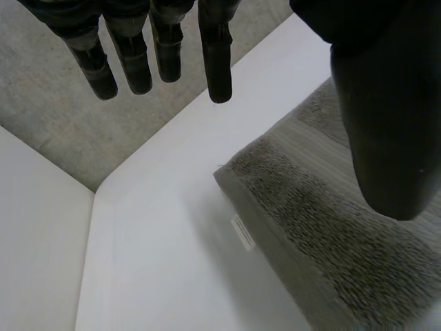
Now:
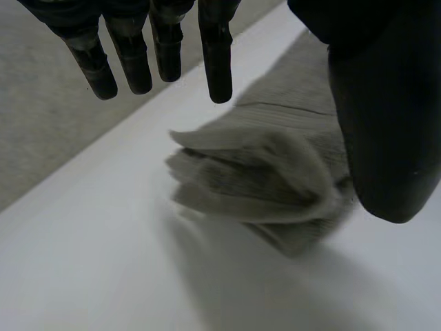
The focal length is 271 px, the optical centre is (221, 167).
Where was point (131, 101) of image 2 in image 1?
[254, 32]
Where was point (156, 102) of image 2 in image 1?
[282, 31]
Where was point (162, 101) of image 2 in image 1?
[291, 28]
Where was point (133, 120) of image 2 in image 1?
[259, 52]
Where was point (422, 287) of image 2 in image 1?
out of view
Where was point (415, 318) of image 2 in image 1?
out of view
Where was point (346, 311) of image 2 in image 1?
out of view
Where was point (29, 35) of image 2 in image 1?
out of view
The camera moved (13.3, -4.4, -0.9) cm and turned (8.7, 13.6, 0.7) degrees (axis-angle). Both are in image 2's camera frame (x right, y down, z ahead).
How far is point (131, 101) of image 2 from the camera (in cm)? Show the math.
Match in image 1: (254, 32)
Lens distortion: small
Corrected for the turn = (254, 32) rotated by (-8.7, -13.6, -0.7) degrees = (188, 80)
Disparity in x = 188 − 131 = 57 px
Pixels from centre = 188 − 221 = -33 px
Depth = (focal length × move right − pixels from centre × move ahead) / disparity = (271 × 13.3 − (-33) × (-0.9)) / 57 = (3604.3 − 29.7) / 57 = 3574.6 / 57 = 62.7 cm
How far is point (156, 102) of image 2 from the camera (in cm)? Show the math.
Match in image 1: (282, 31)
Lens distortion: small
Corrected for the turn = (282, 31) rotated by (-8.7, -13.6, -0.7) degrees = (214, 81)
Disparity in x = 214 − 156 = 58 px
Pixels from centre = 214 − 221 = -7 px
Depth = (focal length × move right − pixels from centre × move ahead) / disparity = (271 × 13.3 − (-7) × (-0.9)) / 58 = (3604.3 − 6.3) / 58 = 3598 / 58 = 62.0 cm
